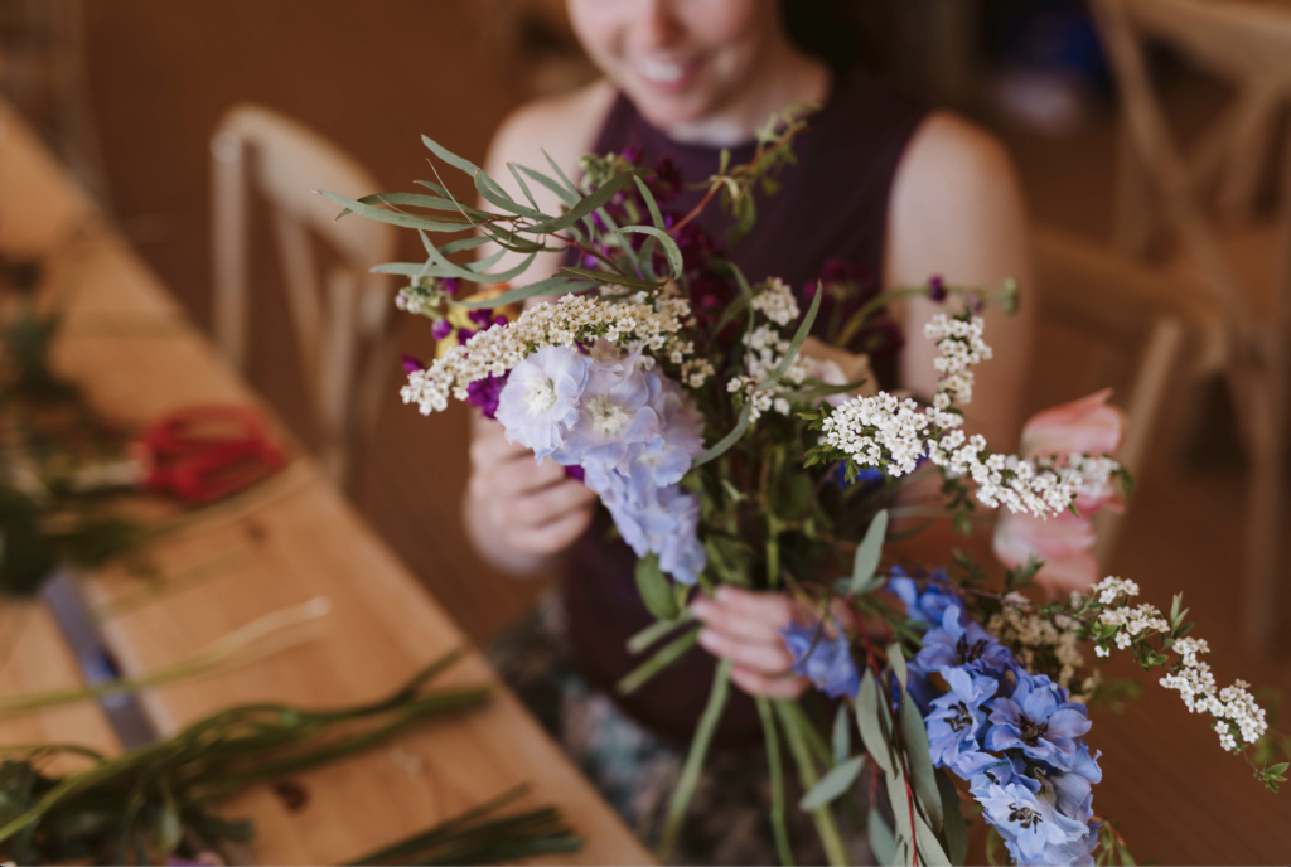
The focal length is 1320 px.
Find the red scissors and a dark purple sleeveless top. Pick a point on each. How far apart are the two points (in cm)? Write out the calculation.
Red scissors: at (208, 451), depth ~ 105.5 cm
Dark purple sleeveless top: at (781, 250), depth ~ 96.2 cm
Offset across the image ~ 47.0 cm
Depth offset = 105.5 - 96.2 = 9.3 cm
Total distance = sqrt(offset across the image**2 + depth offset**2) = sqrt(47.0**2 + 9.3**2) = 47.9 cm
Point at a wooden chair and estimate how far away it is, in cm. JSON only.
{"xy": [344, 285], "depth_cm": 119.9}
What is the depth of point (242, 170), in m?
1.313
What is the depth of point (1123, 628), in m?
0.599
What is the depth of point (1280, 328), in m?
1.499
